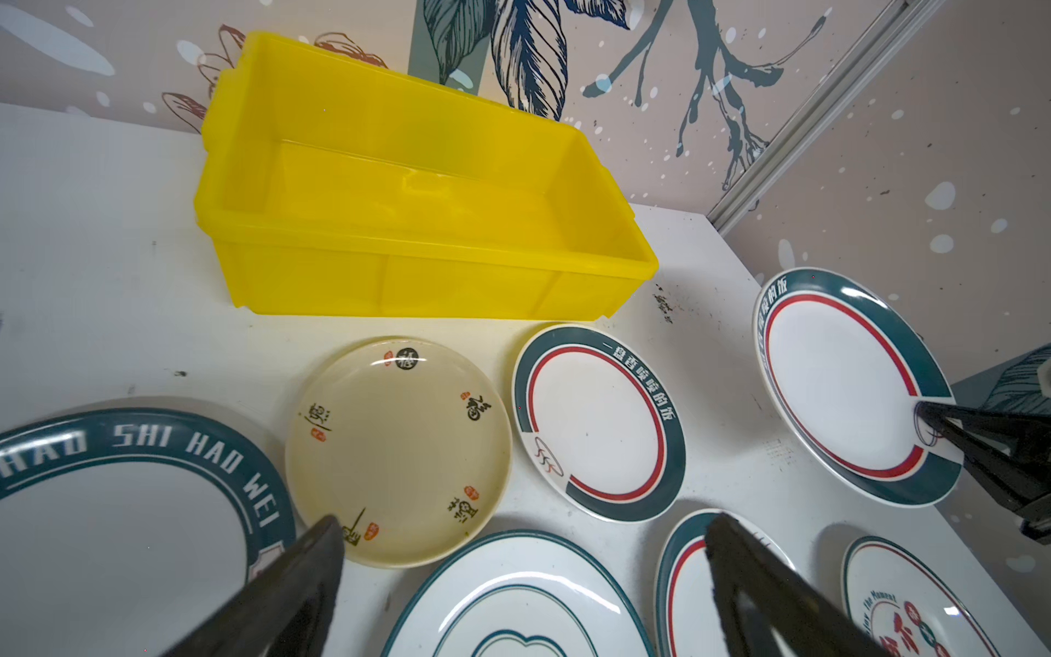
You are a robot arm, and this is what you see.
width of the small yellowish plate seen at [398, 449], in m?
0.15

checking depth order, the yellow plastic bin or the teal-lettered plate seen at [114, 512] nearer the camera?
teal-lettered plate

